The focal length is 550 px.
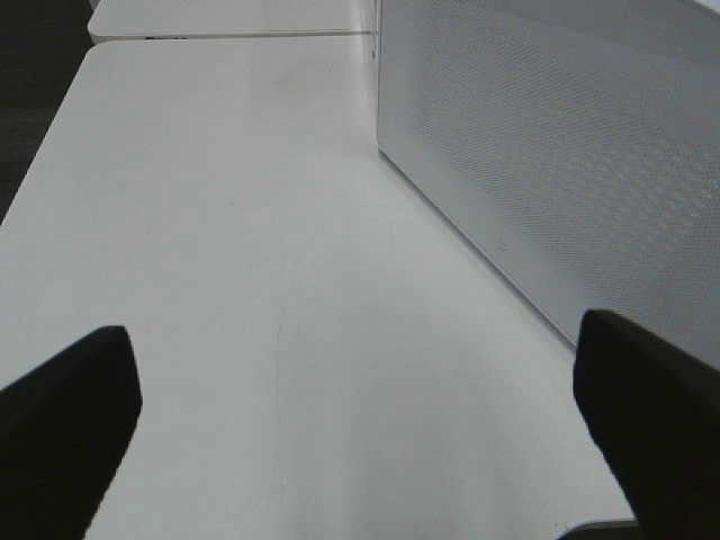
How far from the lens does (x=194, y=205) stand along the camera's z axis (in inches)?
18.96

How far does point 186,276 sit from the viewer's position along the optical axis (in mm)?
428

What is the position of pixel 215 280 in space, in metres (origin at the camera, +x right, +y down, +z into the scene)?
(-0.109, 0.027, 0.424)

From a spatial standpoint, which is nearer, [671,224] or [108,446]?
[108,446]

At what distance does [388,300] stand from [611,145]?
186mm

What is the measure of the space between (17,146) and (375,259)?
1436 millimetres

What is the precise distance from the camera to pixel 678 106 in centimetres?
24.7

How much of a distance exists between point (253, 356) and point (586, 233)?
0.227m

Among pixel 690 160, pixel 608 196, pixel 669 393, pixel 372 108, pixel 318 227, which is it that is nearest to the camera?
pixel 669 393

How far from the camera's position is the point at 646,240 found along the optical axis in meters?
0.290

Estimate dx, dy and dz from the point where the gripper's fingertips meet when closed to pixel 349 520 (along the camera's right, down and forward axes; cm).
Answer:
(-0.5, 11.9, 18.7)

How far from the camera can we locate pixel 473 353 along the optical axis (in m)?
0.378

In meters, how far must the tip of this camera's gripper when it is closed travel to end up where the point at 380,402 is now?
0.244

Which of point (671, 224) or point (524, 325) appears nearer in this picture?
point (671, 224)

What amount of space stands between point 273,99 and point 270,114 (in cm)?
2.5

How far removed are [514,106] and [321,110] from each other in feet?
0.890

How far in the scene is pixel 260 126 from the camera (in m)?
0.554

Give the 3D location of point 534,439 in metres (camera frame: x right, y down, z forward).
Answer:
(0.107, 0.117, 0.337)

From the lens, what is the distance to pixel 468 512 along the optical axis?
31.0cm

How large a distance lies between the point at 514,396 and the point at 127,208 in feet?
1.139

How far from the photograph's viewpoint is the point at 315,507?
0.313m

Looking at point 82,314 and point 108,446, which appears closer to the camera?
point 108,446

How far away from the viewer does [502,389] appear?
1.179ft

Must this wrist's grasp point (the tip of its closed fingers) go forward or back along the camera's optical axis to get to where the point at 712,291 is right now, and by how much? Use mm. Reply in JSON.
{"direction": "forward", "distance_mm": 145}

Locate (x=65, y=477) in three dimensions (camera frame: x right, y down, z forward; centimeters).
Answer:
(-4.9, 3.9, 9.5)

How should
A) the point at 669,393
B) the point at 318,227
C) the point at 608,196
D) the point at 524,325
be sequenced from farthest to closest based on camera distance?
the point at 318,227, the point at 524,325, the point at 608,196, the point at 669,393

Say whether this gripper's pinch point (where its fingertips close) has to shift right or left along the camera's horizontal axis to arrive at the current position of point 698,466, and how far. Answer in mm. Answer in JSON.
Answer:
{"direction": "right", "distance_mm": 51}
